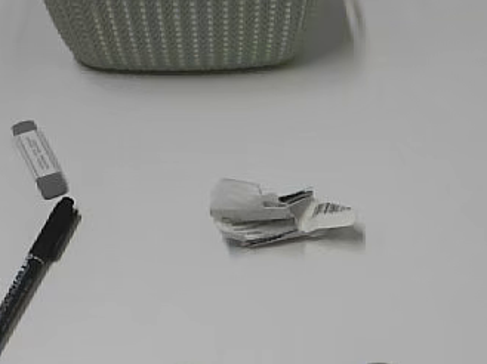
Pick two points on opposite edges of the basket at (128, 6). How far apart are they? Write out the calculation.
Actual span ~ 17.1 cm
Opposite edges: (48, 8), (313, 8)
Span in the image = 313 - 48 = 265 px
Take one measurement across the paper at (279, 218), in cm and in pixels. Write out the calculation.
Actual span ~ 7.9 cm
Opposite edges: (211, 209), (346, 227)
Span in the image = sqrt((346 - 211)**2 + (227 - 209)**2) = 136 px
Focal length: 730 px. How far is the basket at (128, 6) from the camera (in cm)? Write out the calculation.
Depth = focal length * actual span / span in the image = 730 * 17.1 / 265 = 47.1 cm
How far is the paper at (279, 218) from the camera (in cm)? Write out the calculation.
Depth = focal length * actual span / span in the image = 730 * 7.9 / 136 = 42.4 cm
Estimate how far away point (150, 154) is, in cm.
46.0
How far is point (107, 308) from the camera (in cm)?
38.7
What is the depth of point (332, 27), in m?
0.55
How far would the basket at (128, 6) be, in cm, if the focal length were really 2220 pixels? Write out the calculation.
Depth = focal length * actual span / span in the image = 2220 * 17.1 / 265 = 143.3 cm
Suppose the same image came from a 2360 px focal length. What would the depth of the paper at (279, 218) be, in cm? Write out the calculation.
Depth = focal length * actual span / span in the image = 2360 * 7.9 / 136 = 137.1 cm
